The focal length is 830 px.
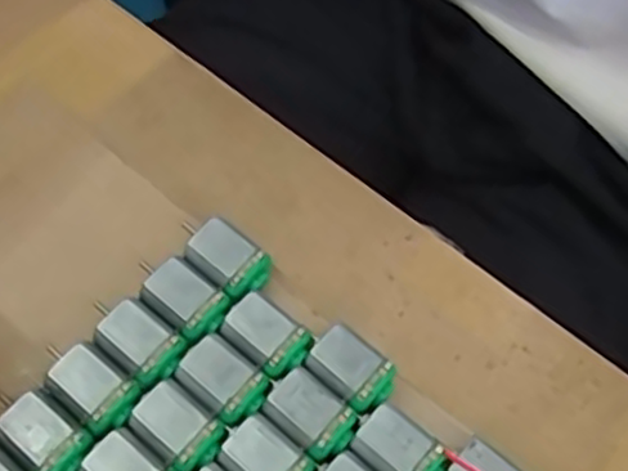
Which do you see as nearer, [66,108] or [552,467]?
[552,467]

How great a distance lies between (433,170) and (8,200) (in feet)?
0.738

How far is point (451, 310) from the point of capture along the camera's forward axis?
28.2 cm

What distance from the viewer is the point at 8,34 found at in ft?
1.072

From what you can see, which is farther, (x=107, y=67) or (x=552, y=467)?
(x=107, y=67)

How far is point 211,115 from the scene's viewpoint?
0.310 m

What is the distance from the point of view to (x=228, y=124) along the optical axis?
309 millimetres

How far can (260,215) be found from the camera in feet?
0.955

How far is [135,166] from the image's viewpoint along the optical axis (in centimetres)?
29.9

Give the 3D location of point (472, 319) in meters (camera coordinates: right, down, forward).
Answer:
(0.054, 0.029, 0.282)

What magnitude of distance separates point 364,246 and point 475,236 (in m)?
0.146

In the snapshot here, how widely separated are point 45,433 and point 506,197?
260mm

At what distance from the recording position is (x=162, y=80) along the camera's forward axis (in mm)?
316

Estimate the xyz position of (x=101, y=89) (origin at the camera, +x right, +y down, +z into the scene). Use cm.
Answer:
(-8.0, -5.5, 31.2)

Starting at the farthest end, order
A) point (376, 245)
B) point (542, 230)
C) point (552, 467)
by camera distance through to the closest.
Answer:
1. point (542, 230)
2. point (376, 245)
3. point (552, 467)

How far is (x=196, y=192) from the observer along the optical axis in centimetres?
29.5

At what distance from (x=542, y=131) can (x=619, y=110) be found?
0.122ft

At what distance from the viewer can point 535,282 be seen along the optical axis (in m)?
0.413

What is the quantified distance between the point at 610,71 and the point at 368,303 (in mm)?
170

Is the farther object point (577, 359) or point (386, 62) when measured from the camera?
point (386, 62)

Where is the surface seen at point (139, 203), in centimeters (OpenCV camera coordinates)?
(-6.1, -1.1, 29.0)

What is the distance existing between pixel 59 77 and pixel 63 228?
65mm

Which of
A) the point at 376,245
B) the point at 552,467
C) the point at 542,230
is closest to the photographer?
the point at 552,467
